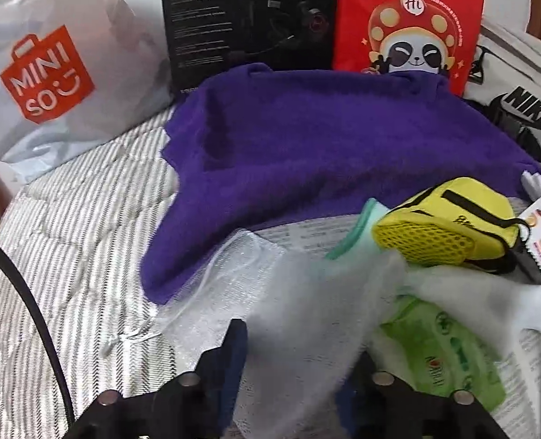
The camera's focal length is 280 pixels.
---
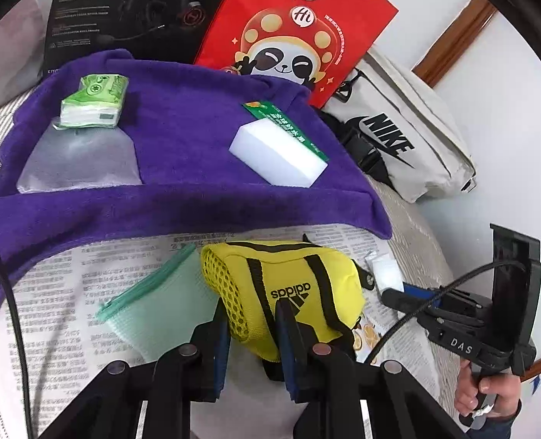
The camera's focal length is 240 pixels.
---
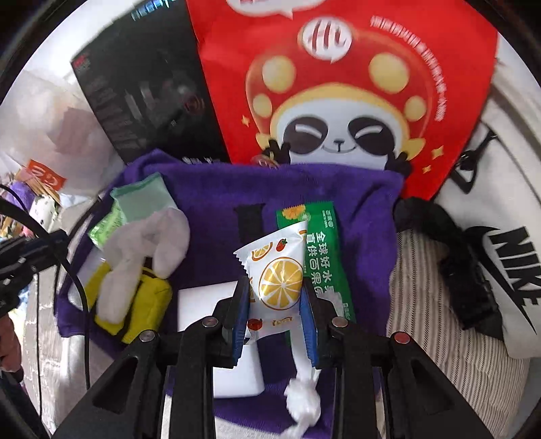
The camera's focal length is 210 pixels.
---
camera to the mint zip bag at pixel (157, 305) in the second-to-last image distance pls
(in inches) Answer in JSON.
{"estimate_in": 4.5}
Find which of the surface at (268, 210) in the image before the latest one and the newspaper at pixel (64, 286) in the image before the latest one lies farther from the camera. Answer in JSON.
{"estimate": "surface at (268, 210) in the image before the latest one"}
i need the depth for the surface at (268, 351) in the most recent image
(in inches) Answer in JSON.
{"estimate_in": 5.5}
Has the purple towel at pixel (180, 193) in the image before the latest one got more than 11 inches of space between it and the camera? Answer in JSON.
{"estimate": false}
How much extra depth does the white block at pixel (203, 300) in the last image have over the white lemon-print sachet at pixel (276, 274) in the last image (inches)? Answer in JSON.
{"estimate_in": 1.1}
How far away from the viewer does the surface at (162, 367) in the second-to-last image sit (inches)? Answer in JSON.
{"estimate_in": 2.2}
